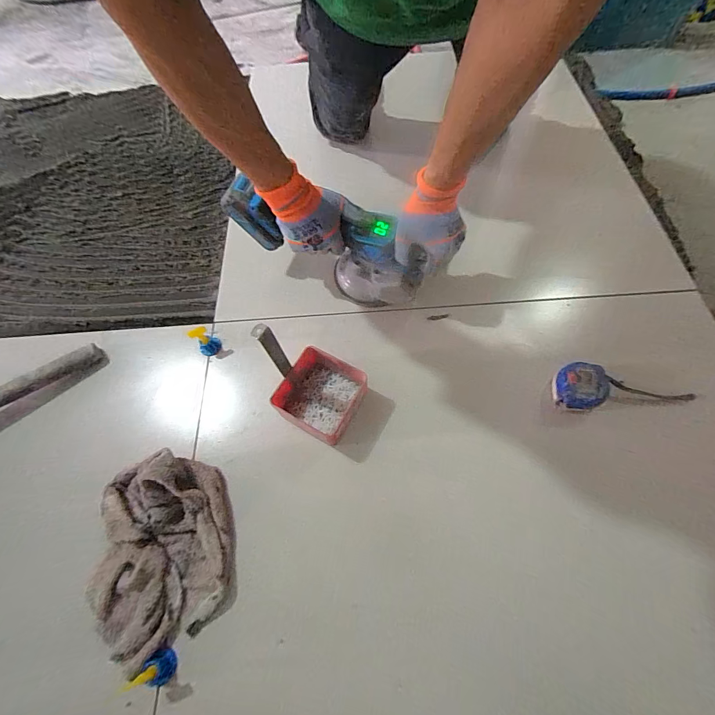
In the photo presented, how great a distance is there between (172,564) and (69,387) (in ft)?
1.08

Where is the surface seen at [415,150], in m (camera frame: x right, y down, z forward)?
(0.139, -0.499, 0.824)

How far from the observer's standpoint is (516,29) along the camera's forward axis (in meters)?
0.25

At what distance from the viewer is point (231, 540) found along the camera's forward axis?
0.42m

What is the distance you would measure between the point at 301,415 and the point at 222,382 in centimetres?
13.8

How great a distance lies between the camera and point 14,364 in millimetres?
528

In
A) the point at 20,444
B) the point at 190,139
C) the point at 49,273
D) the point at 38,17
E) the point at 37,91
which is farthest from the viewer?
the point at 38,17

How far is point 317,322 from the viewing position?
570 mm

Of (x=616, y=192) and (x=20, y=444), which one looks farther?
(x=616, y=192)

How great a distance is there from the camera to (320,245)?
0.49m

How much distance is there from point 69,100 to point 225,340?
903mm

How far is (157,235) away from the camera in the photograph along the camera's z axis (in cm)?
67.0

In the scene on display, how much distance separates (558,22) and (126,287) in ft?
2.27

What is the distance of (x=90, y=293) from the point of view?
621 millimetres

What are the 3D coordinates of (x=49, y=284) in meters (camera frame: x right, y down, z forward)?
(-0.567, -0.135, 0.630)

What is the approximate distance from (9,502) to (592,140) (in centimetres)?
119.9

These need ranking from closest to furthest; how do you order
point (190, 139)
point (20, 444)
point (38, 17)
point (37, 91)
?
point (20, 444)
point (190, 139)
point (37, 91)
point (38, 17)

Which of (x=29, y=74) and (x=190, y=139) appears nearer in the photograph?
(x=190, y=139)

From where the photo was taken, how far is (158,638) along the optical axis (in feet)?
1.23

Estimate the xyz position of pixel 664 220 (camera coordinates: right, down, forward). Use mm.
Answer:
(548, -245, 610)

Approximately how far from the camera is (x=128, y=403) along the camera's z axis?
558mm

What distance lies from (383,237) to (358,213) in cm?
4.8

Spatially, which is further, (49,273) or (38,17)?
(38,17)
